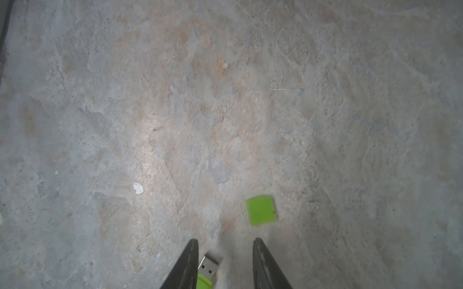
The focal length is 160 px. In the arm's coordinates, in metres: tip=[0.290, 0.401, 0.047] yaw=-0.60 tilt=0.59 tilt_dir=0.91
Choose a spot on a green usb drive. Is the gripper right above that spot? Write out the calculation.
Green usb drive: pixel (208, 266)
Spot straight below the gripper: (224, 229)
Error right in the picture ≈ -0.012 m
Error up in the picture ≈ -0.025 m
Picture right, in the arm's axes = (cos(yaw), sin(yaw)) = (cos(-0.60), sin(-0.60)) = (0.825, -0.565)
Picture up, in the arm's axes = (-sin(yaw), cos(yaw)) = (0.565, 0.825)
Move = error right · picture right + error up · picture up = -0.012 · (0.825, -0.565) + (-0.025) · (0.565, 0.825) = (-0.024, -0.014) m
New position = tip + move = (0.290, 0.401) + (-0.024, -0.014) = (0.266, 0.387) m
Distance to move = √((-0.024)² + (-0.014)²) = 0.028 m
Lined up (within 0.02 m)? 0.028 ≥ 0.02, so no
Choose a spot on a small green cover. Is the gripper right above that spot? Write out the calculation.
Small green cover: pixel (261, 210)
Spot straight below the gripper: (224, 229)
Error right in the picture ≈ 0.027 m
Error up in the picture ≈ 0.014 m
Picture right, in the arm's axes = (cos(yaw), sin(yaw)) = (cos(-0.60), sin(-0.60)) = (0.825, -0.565)
Picture up, in the arm's axes = (-sin(yaw), cos(yaw)) = (0.565, 0.825)
Move = error right · picture right + error up · picture up = 0.027 · (0.825, -0.565) + 0.014 · (0.565, 0.825) = (0.030, -0.004) m
New position = tip + move = (0.290, 0.401) + (0.030, -0.004) = (0.320, 0.397) m
Distance to move = √(0.030² + (-0.004)²) = 0.030 m
Lined up (within 0.02 m)? 0.030 ≥ 0.02, so no
